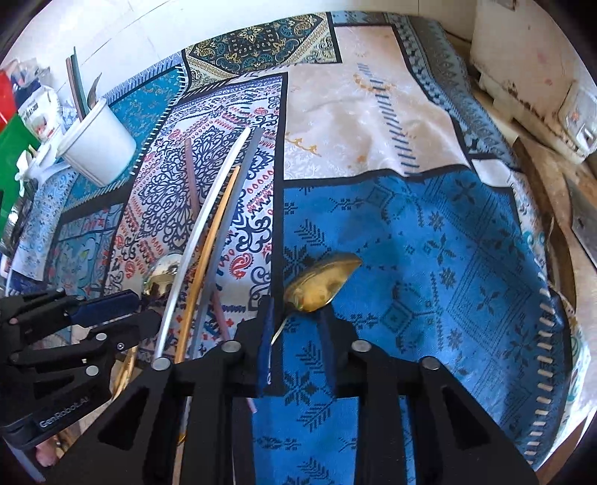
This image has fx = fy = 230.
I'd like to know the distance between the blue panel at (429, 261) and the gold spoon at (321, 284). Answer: About 3 in.
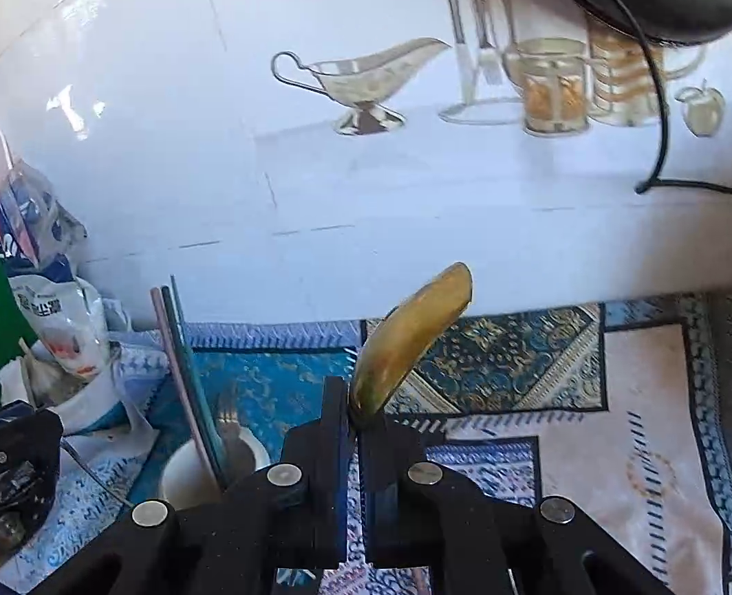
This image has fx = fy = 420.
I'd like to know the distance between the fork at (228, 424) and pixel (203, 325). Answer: About 8 in.
